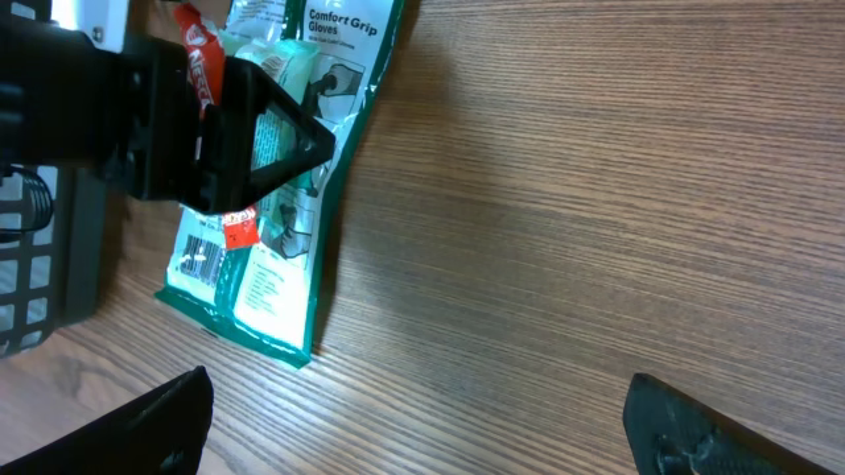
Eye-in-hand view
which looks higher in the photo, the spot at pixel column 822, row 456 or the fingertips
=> In the photo, the fingertips appear higher than the spot at pixel column 822, row 456.
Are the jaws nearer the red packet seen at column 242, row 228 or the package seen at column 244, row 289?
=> Closer one's the red packet.
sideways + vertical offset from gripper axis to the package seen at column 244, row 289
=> In the tool frame, pointing the fingers straight at the package seen at column 244, row 289 calls for a shift of 12.4 cm to the left and 8.9 cm down.
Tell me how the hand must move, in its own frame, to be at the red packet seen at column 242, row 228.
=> Move 10.9 cm to the left, 3.3 cm down and 16.8 cm forward.
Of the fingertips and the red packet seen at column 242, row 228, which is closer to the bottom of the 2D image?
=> The fingertips are closer to the bottom edge than the red packet seen at column 242, row 228.
